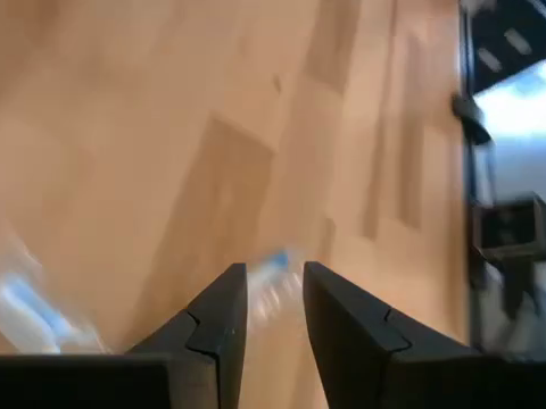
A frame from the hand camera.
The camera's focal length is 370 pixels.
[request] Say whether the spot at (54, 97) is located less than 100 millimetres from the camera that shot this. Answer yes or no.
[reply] No.
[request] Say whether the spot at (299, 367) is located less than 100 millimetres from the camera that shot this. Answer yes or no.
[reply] No.
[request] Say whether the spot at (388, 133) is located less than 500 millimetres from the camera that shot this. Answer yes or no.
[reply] Yes.
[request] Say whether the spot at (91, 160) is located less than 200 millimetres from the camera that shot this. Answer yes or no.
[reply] Yes.
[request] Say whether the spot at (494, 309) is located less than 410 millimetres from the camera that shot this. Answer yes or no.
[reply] Yes.
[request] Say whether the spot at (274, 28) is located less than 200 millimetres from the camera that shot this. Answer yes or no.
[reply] No.
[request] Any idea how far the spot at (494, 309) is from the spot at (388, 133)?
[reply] About 157 millimetres.
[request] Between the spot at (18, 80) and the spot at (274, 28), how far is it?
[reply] About 172 millimetres.
